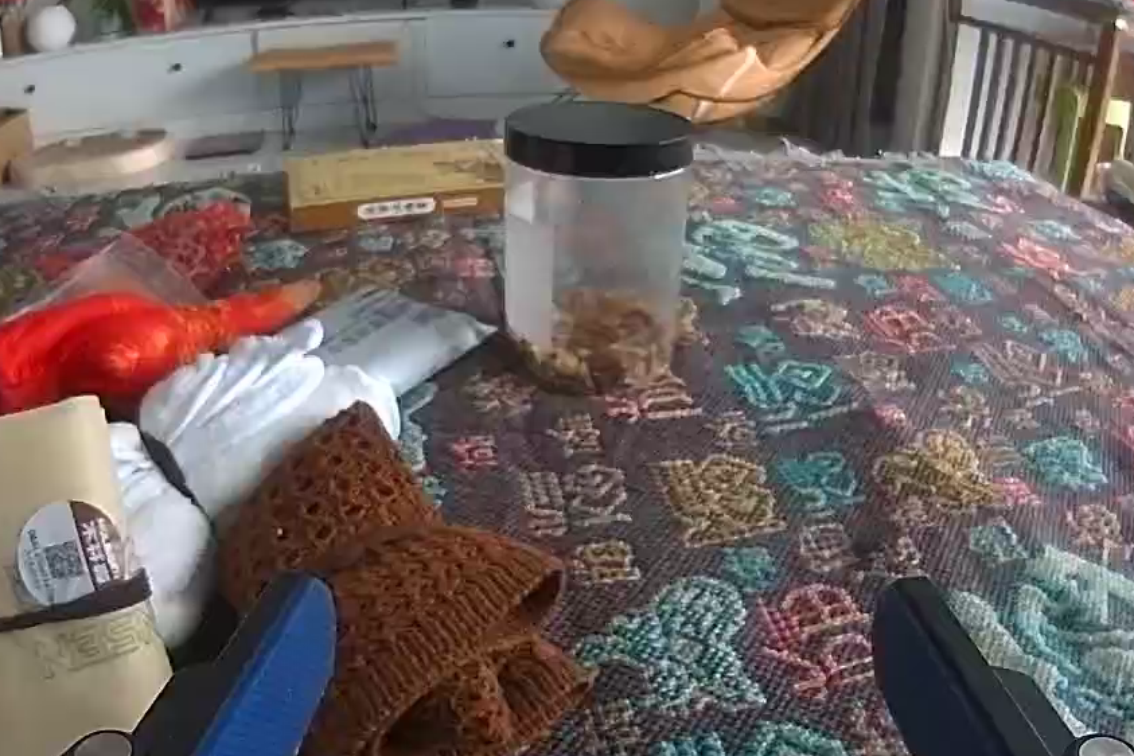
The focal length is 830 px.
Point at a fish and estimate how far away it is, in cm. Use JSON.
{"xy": [53, 346], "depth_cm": 25.1}
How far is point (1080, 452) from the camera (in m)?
0.35
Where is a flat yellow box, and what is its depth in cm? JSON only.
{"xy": [392, 184], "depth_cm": 57.1}
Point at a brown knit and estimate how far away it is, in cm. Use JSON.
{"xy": [419, 612], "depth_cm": 19.6}
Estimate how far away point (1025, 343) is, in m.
0.45
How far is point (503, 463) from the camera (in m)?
0.33
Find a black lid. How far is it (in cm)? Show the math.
Pixel: (599, 137)
Opposite edges: (505, 139), (692, 139)
Apparent size = 692 - 505 = 187 px
Physical size ≈ 8.0 cm
Distance from the camera = focal length * physical size / apparent size = 830 * 8.0 / 187 = 35.5 cm
